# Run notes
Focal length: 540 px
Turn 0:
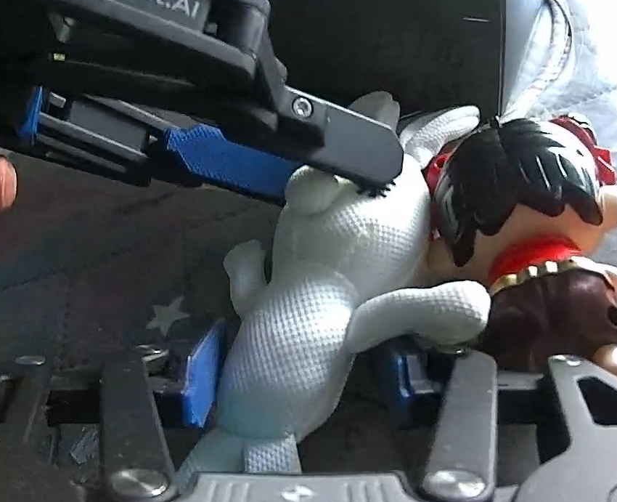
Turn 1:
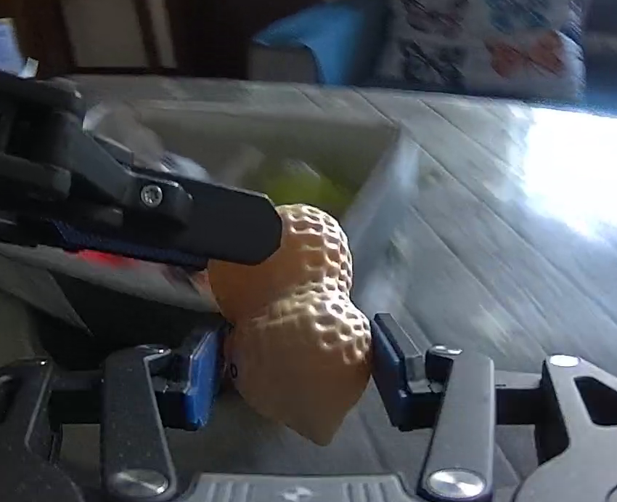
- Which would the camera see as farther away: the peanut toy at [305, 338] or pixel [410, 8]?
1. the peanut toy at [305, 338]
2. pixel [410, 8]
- 2. pixel [410, 8]
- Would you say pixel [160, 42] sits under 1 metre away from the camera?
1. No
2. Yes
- 1. No
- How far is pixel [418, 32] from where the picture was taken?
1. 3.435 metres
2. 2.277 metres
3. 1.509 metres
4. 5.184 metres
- 3. 1.509 metres
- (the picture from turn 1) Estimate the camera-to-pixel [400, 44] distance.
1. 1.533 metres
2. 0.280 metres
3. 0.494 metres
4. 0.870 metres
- 1. 1.533 metres
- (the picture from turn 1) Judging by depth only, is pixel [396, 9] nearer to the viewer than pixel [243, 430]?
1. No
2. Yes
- 1. No
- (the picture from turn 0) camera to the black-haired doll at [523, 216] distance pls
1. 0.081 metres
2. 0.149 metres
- 2. 0.149 metres
